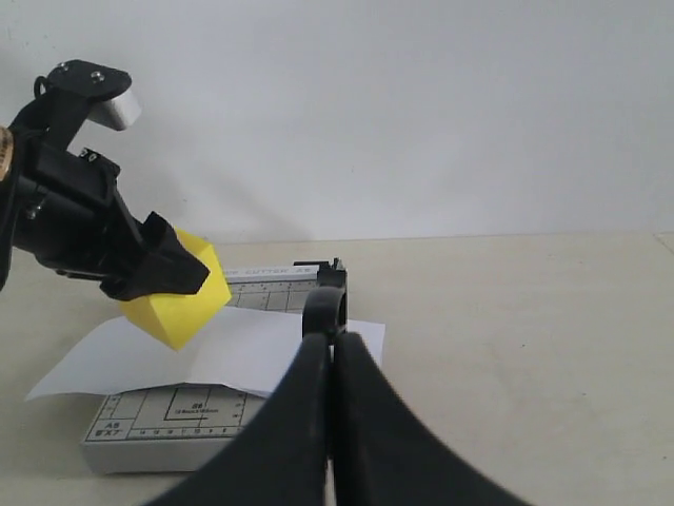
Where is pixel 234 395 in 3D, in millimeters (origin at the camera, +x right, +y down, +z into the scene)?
(-78, 138, 419)

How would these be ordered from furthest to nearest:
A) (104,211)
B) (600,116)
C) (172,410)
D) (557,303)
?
(600,116) > (557,303) > (172,410) > (104,211)

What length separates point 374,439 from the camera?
0.248 feet

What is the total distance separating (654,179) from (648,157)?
0.108ft

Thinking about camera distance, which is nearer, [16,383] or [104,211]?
[104,211]

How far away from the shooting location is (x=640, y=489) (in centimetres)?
36.9

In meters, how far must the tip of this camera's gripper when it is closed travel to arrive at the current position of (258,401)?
0.315

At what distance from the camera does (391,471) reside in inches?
2.63

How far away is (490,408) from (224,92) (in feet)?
1.471

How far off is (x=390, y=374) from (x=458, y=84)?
1.110 ft

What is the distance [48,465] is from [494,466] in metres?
0.346

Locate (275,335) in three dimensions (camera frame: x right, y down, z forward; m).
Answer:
(-0.052, 0.103, 0.479)

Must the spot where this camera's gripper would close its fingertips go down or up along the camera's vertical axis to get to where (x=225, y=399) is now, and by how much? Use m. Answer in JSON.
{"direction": "down", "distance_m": 0.105}

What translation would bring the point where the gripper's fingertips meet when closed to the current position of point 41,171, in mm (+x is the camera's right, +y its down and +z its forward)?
(-156, -62, 161)

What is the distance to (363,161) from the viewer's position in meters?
0.660

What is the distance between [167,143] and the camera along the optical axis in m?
0.664

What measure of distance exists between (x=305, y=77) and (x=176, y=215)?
26.4 cm

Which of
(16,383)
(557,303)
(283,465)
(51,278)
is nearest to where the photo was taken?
(283,465)

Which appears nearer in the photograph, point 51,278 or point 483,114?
point 483,114

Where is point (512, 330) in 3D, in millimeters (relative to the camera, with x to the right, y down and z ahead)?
(182, 108, 528)

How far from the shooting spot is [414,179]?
2.193ft

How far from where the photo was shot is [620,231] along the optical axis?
69.1cm

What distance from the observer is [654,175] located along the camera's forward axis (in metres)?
0.649

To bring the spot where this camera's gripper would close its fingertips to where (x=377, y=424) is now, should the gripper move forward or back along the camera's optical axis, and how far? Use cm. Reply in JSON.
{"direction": "back", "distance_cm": 4.1}

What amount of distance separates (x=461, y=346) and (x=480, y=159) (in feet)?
0.822

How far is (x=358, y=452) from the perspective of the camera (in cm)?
7.2

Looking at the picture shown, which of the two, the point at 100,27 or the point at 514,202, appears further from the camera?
the point at 514,202
